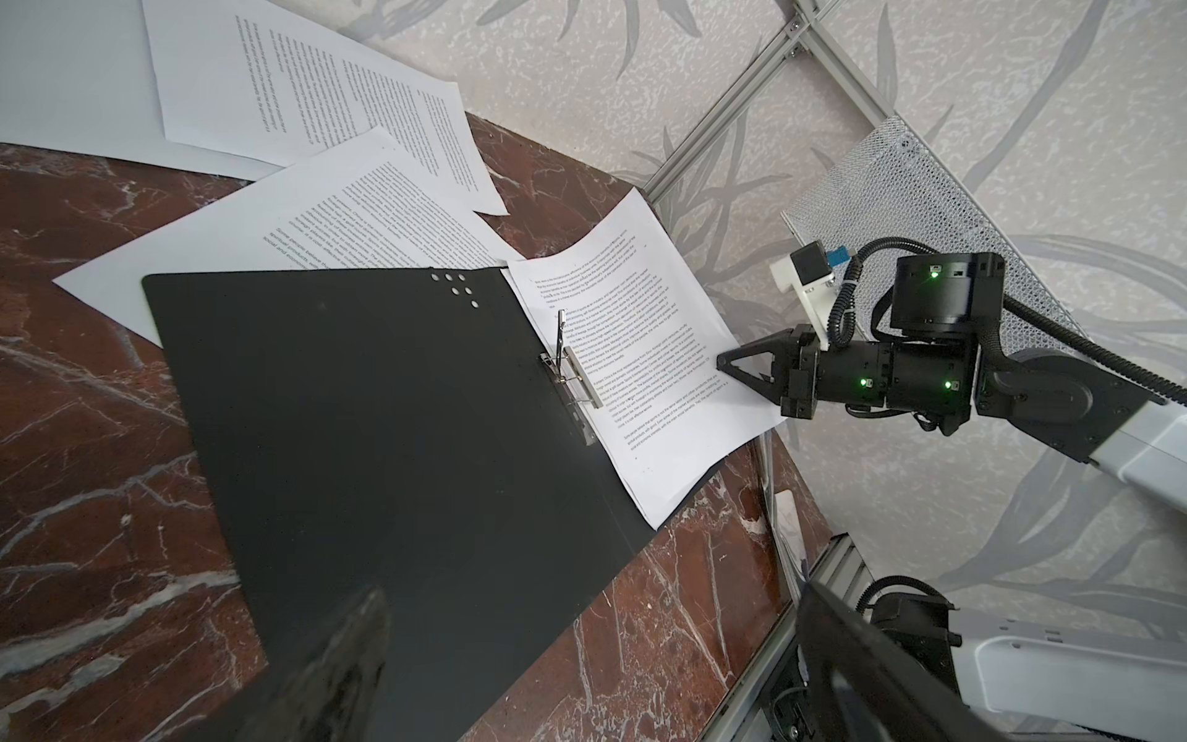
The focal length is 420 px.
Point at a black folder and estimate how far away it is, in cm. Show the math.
Position in the image: (402, 467)
Edge pixels: (272, 272), (512, 682)
Apparent span = √((512 - 272)² + (682 - 272)²) = 475 px
Actual span ≈ 30.9 cm
Depth = focal length × actual span / apparent span = 420 × 30.9 / 475 = 27.3 cm
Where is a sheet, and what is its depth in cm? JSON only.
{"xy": [269, 88], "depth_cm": 37.0}
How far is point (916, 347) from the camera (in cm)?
35.8
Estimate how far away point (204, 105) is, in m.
0.32
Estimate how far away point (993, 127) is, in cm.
56.9
